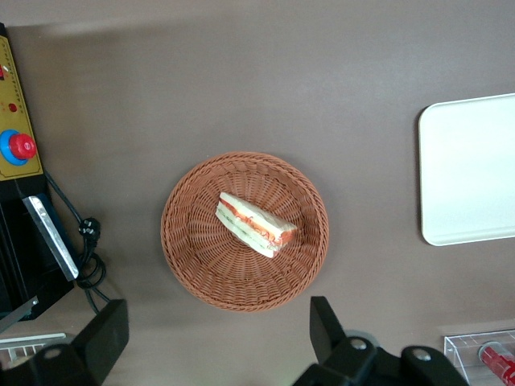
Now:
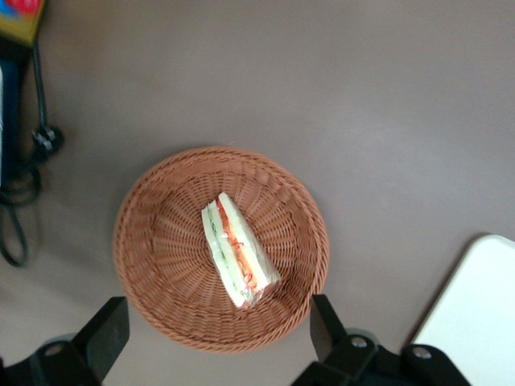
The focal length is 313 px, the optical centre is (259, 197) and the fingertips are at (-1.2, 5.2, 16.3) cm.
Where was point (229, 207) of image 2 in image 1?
[231, 199]
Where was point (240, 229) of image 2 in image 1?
[245, 209]
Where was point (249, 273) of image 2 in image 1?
[266, 232]
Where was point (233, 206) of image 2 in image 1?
[233, 197]
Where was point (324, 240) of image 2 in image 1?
[308, 182]
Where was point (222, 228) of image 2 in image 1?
[234, 215]
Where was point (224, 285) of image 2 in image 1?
[260, 254]
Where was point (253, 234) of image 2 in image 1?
[258, 208]
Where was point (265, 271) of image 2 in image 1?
[277, 225]
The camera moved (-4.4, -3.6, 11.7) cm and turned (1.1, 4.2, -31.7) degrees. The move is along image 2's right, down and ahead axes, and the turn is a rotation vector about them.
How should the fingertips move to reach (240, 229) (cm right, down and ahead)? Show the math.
In image 1: (245, 209)
Lens distortion: small
With the camera's turn undone = (245, 209) rotated by (-1.1, -4.2, 31.7) degrees = (217, 199)
Parallax in y = 199 - 229 = -30 px
Pixels from centre = 199 - 197 = 2 px
Depth = (focal length * move down - pixels from centre * move ahead) / parallax = (313 * (-3.6) - 2 * 11.7) / (-30) = (-1126.8 - 23.4) / (-30) = -1150.2 / (-30) = 38.3 cm
Right of the camera = (x - centre x) * depth / focal length = (240 - 259) * 38.3 / 313 = -2.3 cm
Down from the camera = (y - centre y) * depth / focal length = (229 - 197) * 38.3 / 313 = 3.9 cm
From the fingertips = (right, down, depth) - fingertips = (-2.3, 3.9, 38.3) - (-1.2, 5.2, 16.3) = (-1.1, -1.3, 22.0) cm
Is that point where the fingertips would close? no
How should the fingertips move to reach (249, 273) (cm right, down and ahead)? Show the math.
In image 1: (266, 232)
Lens distortion: small
With the camera's turn undone = (266, 232) rotated by (-1.1, -4.2, 31.7) degrees = (223, 230)
Parallax in y = 230 - 273 = -43 px
Pixels from centre = 230 - 197 = 33 px
Depth = (focal length * move down - pixels from centre * move ahead) / parallax = (313 * (-3.6) - 33 * 11.7) / (-43) = (-1126.8 - 386.1) / (-43) = -1512.9 / (-43) = 35.2 cm
Right of the camera = (x - centre x) * depth / focal length = (249 - 259) * 35.2 / 313 = -1.1 cm
Down from the camera = (y - centre y) * depth / focal length = (273 - 197) * 35.2 / 313 = 8.5 cm
From the fingertips = (right, down, depth) - fingertips = (-1.1, 8.5, 35.2) - (-1.2, 5.2, 16.3) = (0.1, 3.3, 18.9) cm
Is that point where the fingertips would close? no
